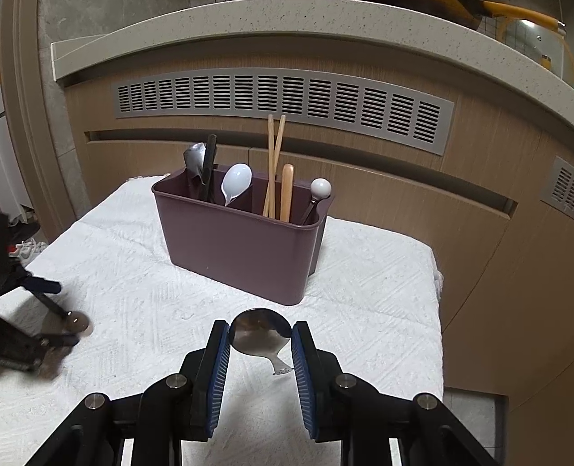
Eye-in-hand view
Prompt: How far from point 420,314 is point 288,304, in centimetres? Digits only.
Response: 15.7

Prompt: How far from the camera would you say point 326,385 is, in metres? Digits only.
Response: 0.079

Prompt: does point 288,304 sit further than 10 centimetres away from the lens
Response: Yes

